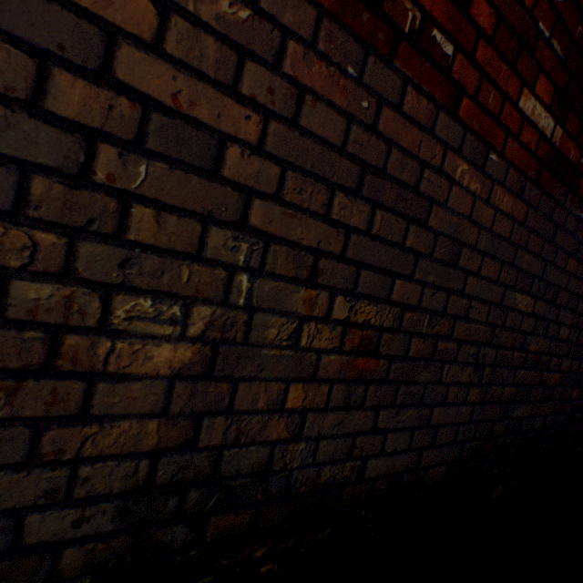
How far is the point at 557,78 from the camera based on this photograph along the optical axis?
1201 millimetres

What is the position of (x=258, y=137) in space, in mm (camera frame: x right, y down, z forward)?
(-77, -359, 678)

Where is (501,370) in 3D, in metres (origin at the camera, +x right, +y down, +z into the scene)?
(1.02, 0.38, 1.42)

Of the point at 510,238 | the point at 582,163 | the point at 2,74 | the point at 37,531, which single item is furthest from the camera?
the point at 582,163

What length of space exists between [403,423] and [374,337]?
1.33ft

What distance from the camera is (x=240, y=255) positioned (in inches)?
27.7

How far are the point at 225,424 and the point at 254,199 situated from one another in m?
0.57

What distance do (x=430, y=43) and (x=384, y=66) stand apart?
20 centimetres

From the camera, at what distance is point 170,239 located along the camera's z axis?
625 millimetres

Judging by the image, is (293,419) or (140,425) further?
(293,419)

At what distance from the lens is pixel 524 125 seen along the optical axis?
1161 millimetres

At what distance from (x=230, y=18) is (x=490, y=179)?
3.43ft

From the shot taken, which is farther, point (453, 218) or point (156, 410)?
point (453, 218)

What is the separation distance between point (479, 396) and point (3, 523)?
5.37 ft

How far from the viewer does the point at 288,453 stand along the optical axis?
2.85ft

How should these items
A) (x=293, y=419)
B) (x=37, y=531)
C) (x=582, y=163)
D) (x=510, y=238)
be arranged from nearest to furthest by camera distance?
(x=37, y=531) < (x=293, y=419) < (x=510, y=238) < (x=582, y=163)

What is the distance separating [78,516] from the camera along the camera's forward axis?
0.62 m

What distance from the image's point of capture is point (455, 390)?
1.25 m

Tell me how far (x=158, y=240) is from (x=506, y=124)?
1313mm

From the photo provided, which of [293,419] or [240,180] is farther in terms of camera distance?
[293,419]

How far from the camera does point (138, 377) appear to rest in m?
0.64

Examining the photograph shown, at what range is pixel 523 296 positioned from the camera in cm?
141

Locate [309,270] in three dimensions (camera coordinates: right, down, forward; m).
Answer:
(0.05, -0.06, 0.80)
